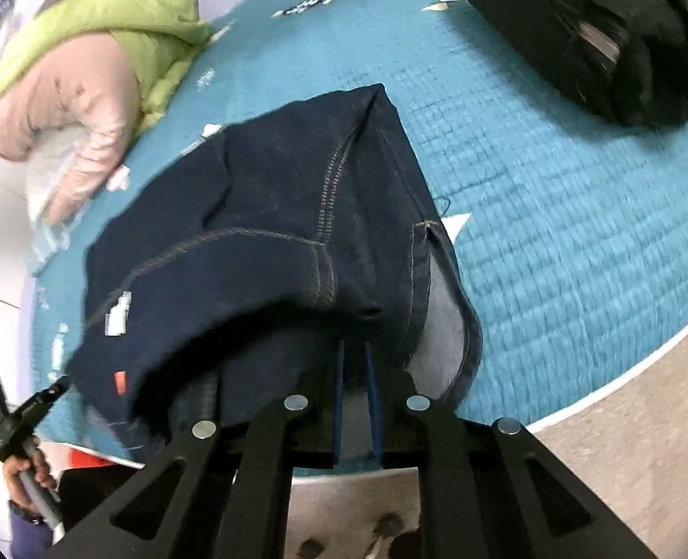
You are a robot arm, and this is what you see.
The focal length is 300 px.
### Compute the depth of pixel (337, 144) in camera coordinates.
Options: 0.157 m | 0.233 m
0.233 m

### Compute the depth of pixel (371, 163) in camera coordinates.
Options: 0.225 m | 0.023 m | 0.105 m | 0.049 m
0.225 m

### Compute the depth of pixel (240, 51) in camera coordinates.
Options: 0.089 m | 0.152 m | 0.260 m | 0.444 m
0.444 m

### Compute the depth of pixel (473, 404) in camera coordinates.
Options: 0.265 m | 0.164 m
0.164 m

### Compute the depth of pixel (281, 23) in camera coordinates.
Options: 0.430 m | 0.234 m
0.430 m

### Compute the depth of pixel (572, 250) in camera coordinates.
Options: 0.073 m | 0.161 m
0.161 m

